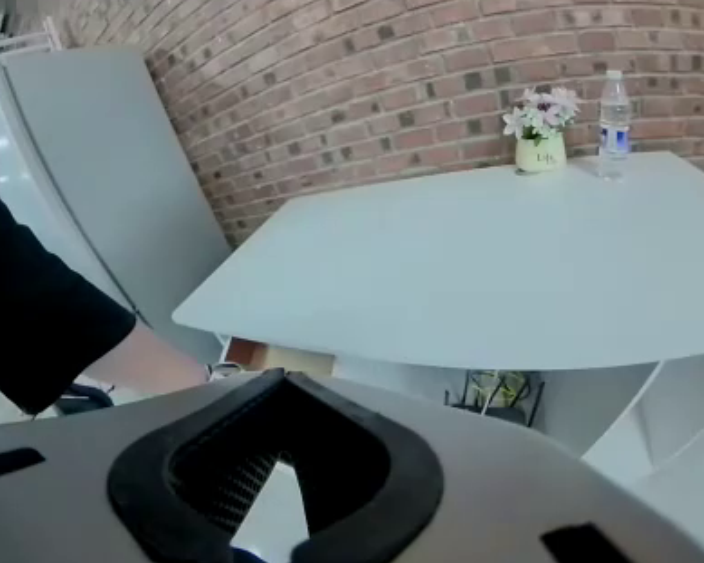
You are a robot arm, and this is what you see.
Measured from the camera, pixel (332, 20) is 52.1 cm away.
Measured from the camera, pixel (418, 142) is 70.6 cm away.
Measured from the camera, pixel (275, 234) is 71.8 cm away.
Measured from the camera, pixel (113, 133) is 53.7 cm away.
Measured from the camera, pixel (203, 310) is 51.4 cm away.
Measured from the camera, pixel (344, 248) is 57.5 cm away.
